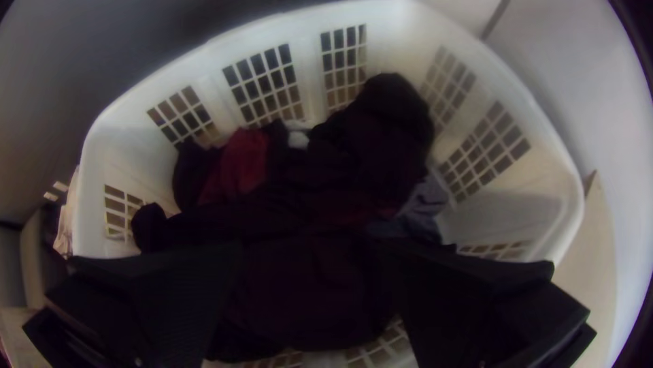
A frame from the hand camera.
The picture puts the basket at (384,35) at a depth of 0.308m.
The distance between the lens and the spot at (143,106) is 0.253m.
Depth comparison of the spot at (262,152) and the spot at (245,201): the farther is the spot at (262,152).
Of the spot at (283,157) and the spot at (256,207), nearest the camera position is the spot at (256,207).
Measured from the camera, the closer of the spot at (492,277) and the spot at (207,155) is the spot at (492,277).
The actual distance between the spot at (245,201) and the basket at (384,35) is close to 0.333m.
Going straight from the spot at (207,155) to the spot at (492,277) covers 0.367m.
